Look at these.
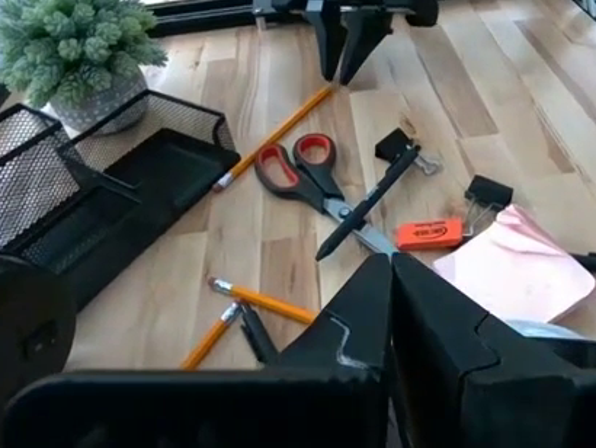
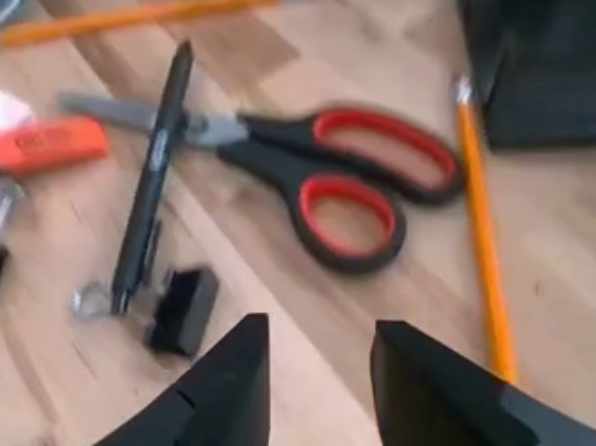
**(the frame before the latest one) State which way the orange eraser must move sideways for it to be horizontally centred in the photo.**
left

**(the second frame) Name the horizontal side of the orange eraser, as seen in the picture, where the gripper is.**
right

